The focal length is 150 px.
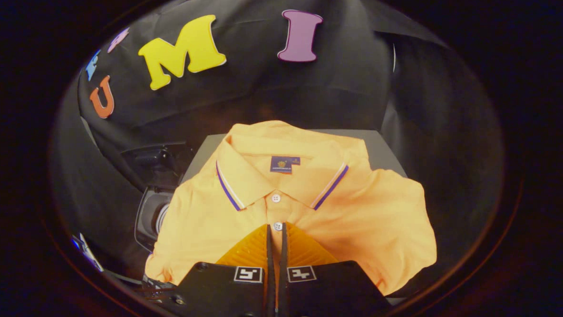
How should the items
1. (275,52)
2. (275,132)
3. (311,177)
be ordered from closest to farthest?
(311,177), (275,132), (275,52)

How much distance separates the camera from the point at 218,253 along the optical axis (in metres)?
0.112

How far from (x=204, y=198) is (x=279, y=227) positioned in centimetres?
9.6

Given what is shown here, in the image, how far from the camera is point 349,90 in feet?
1.670

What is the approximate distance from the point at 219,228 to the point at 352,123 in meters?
0.679

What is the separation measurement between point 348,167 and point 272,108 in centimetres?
51.4

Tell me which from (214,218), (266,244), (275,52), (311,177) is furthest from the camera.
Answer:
(275,52)

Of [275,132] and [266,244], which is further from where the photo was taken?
[275,132]

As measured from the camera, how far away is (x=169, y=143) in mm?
319

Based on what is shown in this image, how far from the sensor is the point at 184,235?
124 mm

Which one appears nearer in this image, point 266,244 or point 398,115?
point 266,244

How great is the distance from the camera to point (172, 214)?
0.461 ft

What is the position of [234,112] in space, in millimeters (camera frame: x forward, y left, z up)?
(604, 198, 228)

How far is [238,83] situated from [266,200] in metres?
0.535

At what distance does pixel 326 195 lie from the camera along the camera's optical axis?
0.155 m

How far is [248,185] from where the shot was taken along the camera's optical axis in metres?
0.164

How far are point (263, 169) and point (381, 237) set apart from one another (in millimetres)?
163

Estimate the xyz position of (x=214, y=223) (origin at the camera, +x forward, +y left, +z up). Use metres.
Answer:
(0.137, 0.071, -0.078)

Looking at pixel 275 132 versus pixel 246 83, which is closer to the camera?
pixel 275 132

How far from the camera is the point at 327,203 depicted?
14.9 cm

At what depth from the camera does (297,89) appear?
544 mm

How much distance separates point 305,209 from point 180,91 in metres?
0.672

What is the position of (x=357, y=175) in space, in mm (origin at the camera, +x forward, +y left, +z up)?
(168, -92, -23)
